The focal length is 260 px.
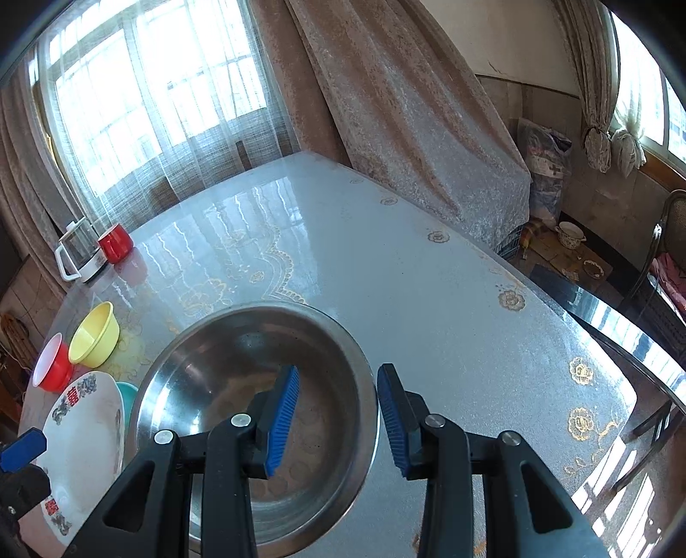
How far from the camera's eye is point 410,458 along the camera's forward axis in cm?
6.5

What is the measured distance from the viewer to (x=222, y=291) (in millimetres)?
305

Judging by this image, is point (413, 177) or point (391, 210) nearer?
point (391, 210)

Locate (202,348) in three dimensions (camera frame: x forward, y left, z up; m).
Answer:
(0.175, 0.100, -0.036)

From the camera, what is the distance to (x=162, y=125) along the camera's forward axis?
713 millimetres

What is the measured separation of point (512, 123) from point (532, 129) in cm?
21.5

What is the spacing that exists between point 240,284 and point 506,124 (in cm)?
197.4

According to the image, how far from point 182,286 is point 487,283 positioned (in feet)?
1.277

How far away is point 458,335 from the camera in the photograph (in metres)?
0.195

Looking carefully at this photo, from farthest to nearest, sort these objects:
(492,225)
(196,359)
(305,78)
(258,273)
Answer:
(492,225), (305,78), (258,273), (196,359)

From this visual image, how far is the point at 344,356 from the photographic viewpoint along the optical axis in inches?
5.68

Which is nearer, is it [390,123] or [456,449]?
[456,449]

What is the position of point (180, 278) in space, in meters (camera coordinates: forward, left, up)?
(0.358, 0.244, 0.034)

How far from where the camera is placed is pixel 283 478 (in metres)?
0.142

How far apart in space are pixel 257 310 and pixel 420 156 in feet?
2.773

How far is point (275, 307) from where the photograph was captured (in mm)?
177

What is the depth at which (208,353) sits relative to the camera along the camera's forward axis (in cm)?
17.7

